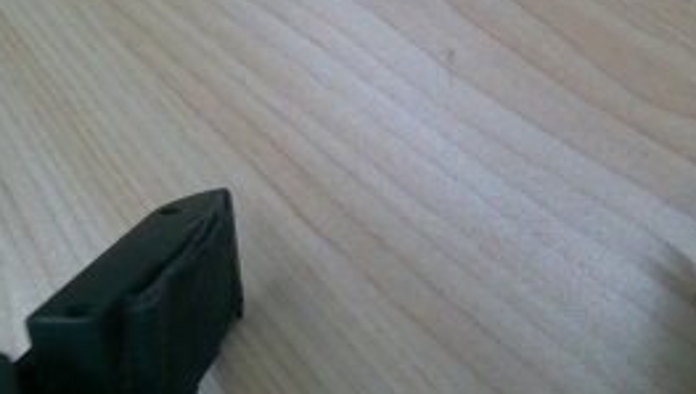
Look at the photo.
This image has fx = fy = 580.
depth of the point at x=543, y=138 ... 11 cm
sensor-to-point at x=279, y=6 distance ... 14 cm
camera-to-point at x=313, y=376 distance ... 10 cm
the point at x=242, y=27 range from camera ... 13 cm
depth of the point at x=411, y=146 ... 12 cm
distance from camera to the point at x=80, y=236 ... 12 cm
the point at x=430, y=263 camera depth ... 11 cm
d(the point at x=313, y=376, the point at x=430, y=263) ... 3 cm
